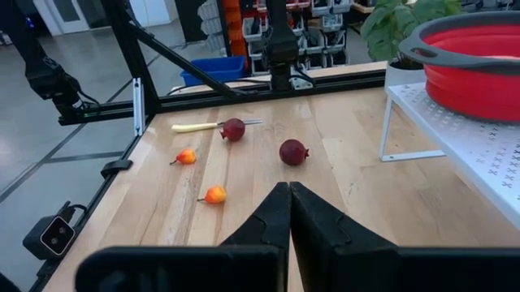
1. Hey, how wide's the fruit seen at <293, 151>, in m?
0.049 m.
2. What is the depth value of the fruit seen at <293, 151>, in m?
0.463 m.
